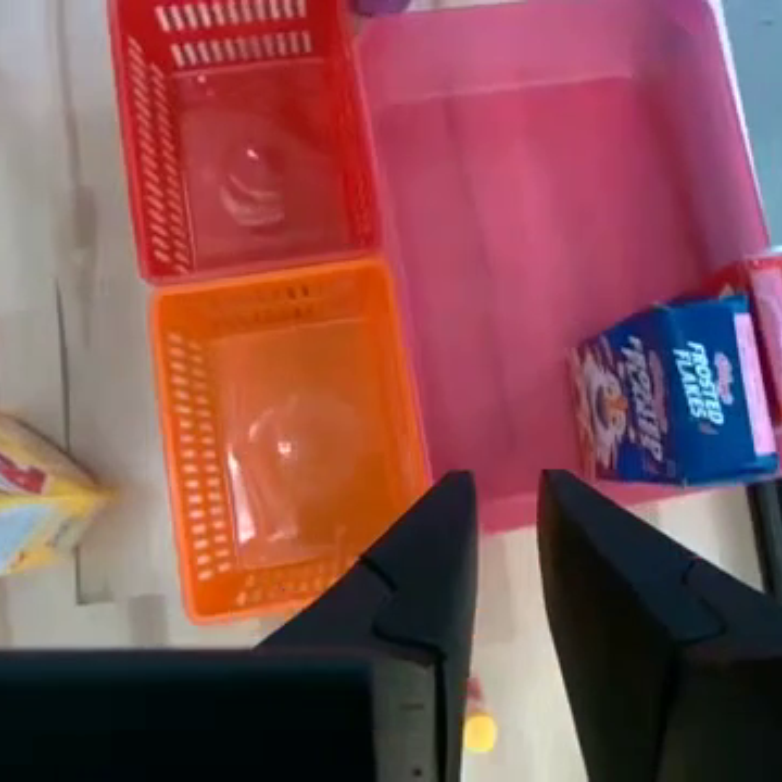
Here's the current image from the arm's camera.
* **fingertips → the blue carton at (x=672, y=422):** 18 cm
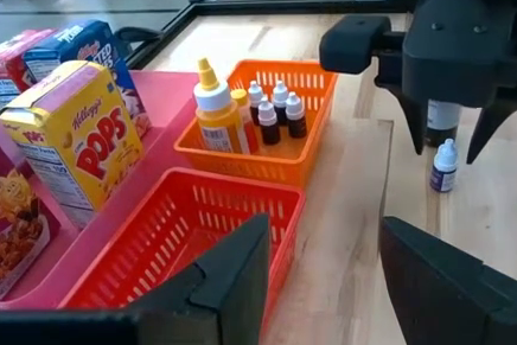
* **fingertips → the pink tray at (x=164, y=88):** 34 cm
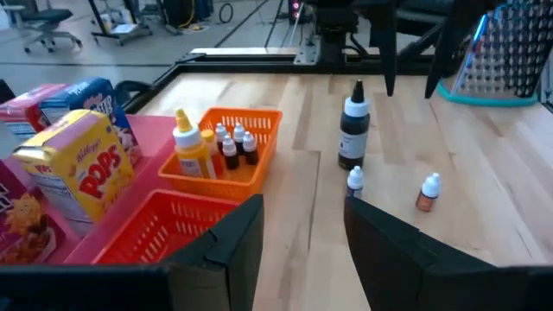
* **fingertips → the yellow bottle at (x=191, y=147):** 22 cm
